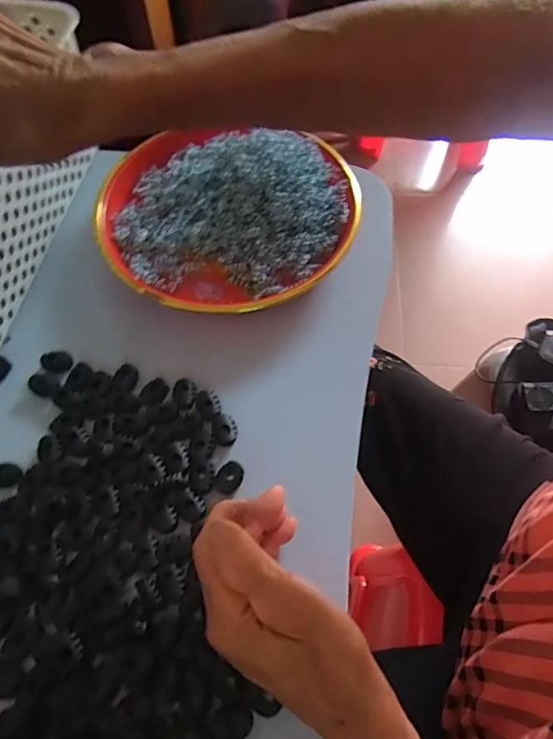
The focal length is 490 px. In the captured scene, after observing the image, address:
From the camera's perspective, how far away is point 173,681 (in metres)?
0.274

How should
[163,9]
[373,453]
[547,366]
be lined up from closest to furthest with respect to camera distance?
[373,453]
[547,366]
[163,9]

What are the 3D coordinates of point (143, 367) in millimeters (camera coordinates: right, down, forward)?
(-99, -1, 371)

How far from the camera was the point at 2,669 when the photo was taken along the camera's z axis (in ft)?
0.906

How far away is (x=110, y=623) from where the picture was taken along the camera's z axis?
0.915ft

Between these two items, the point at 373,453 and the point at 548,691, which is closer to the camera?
the point at 548,691

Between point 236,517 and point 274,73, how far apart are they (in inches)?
9.09

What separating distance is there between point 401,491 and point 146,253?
355 mm

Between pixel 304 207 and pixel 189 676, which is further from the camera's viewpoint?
pixel 304 207

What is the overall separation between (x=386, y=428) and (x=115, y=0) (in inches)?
52.52

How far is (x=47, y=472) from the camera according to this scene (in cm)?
33.3

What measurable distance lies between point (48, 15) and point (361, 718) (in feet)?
1.805

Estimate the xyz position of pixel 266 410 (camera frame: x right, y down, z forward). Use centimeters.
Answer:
(-0.7, 3.1, 36.9)

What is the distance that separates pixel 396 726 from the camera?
8.91 inches

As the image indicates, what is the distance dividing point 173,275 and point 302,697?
0.312 m

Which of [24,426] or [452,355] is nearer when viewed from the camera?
[24,426]

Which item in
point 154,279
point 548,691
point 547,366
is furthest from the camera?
point 547,366

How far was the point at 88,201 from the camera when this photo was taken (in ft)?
1.509

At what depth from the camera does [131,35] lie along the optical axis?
4.409 feet

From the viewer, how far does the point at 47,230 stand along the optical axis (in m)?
0.422

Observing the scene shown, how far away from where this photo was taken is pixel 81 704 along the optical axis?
0.873ft

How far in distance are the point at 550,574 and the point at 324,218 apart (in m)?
0.306

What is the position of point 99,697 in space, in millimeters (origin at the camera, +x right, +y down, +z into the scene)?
(-96, 179, 269)
